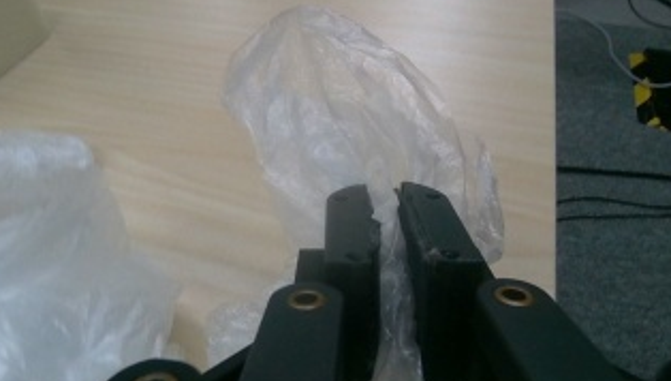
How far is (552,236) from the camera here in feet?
0.66

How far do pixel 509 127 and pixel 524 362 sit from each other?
207 millimetres

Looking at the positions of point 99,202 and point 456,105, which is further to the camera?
point 456,105

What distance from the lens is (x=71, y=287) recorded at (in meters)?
0.19

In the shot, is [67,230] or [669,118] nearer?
[67,230]

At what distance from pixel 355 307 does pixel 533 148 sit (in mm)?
186

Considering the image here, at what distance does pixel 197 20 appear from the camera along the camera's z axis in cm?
33.5

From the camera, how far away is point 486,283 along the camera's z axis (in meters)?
0.07

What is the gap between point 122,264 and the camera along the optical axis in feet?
0.66

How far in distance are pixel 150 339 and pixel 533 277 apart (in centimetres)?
15.2

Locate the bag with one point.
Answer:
(357, 114)

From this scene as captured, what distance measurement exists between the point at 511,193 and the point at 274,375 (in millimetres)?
185

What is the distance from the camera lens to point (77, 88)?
0.943 feet

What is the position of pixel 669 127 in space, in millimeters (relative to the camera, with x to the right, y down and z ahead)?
(889, -168, 1218)

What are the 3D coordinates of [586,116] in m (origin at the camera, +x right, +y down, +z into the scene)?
(0.689, -0.202, 1.262)

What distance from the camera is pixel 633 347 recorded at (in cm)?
85.5

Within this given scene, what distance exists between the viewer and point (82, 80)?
294 millimetres

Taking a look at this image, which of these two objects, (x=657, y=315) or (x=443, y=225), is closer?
(x=443, y=225)
